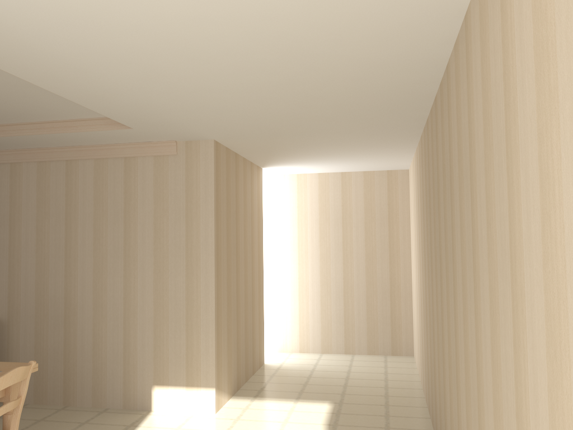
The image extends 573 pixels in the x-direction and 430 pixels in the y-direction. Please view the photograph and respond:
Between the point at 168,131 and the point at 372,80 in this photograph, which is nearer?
the point at 372,80

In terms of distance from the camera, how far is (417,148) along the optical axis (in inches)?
198

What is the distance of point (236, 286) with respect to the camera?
519 centimetres

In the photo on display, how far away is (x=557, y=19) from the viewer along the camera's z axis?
1036 millimetres

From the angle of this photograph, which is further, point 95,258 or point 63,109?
point 95,258

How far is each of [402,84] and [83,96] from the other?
2029mm

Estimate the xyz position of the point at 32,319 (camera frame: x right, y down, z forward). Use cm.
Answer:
(-249, 103, 487)

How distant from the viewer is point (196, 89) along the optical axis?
3.11 meters

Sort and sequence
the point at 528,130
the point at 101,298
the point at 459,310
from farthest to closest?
the point at 101,298, the point at 459,310, the point at 528,130

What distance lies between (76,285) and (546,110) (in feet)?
15.1

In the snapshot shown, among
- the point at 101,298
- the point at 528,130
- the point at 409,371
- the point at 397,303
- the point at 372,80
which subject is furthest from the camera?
the point at 397,303

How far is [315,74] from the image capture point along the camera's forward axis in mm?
2857

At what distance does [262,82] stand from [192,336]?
101 inches

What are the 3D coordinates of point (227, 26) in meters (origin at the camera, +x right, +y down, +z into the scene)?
(-0.26, -0.84, 2.21)

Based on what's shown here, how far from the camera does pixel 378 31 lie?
228 cm

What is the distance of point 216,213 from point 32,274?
1.97m

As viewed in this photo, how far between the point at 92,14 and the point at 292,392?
4.10 meters

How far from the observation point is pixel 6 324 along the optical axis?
16.1 ft

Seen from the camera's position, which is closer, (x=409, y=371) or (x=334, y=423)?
(x=334, y=423)

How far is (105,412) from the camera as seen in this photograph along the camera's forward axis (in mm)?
4547

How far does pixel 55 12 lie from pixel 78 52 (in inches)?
17.2

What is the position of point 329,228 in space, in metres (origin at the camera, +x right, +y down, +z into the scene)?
(0.60, 0.19, 6.88)

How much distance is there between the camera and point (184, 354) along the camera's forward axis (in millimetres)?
4553
